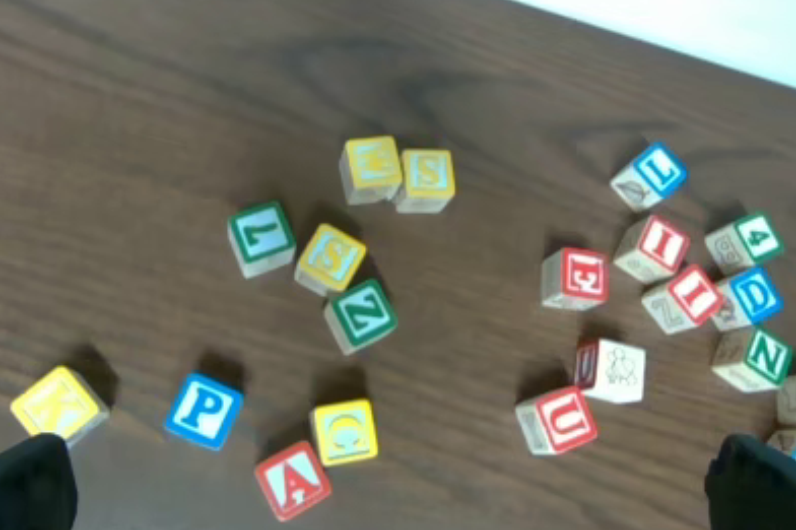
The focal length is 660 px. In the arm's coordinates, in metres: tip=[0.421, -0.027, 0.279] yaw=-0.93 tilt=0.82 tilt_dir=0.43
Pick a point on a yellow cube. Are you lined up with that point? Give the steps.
Yellow cube: pixel (344, 421)
Spot straight below the gripper: (269, 474)
Offset right in the image ≈ 0.037 m
Offset up in the image ≈ 0.026 m
Image right, in the arm's axes = (cos(yaw), sin(yaw)) = (cos(-0.93), sin(-0.93)) = (0.598, -0.802)
Image up, in the arm's axes = (-sin(yaw), cos(yaw)) = (0.802, 0.598)
Move = offset right × image right + offset up × image up = 0.037 × (0.598, -0.802) + 0.026 × (0.802, 0.598) = (0.043, -0.014) m
Target = tip + move = (0.421, -0.027) + (0.043, -0.014) = (0.464, -0.041) m
Distance to move = √(0.043² + (-0.014)²) = 0.045 m
Lined up (within 0.02 m)? 0.045 ≥ 0.02, so no
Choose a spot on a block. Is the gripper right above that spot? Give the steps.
Block: pixel (59, 409)
Spot straight below the gripper: (269, 474)
Offset right in the image ≈ -0.103 m
Offset up in the image ≈ 0.028 m
Image right, in the arm's axes = (cos(yaw), sin(yaw)) = (cos(-0.93), sin(-0.93)) = (0.598, -0.802)
Image up, in the arm's axes = (-sin(yaw), cos(yaw)) = (0.802, 0.598)
Move = offset right × image right + offset up × image up = -0.103 × (0.598, -0.802) + 0.028 × (0.802, 0.598) = (-0.039, 0.099) m
Target = tip + move = (0.421, -0.027) + (-0.039, 0.099) = (0.382, 0.072) m
Distance to move = √((-0.039)² + 0.099²) = 0.106 m
Lined up (within 0.02 m)? 0.106 ≥ 0.02, so no
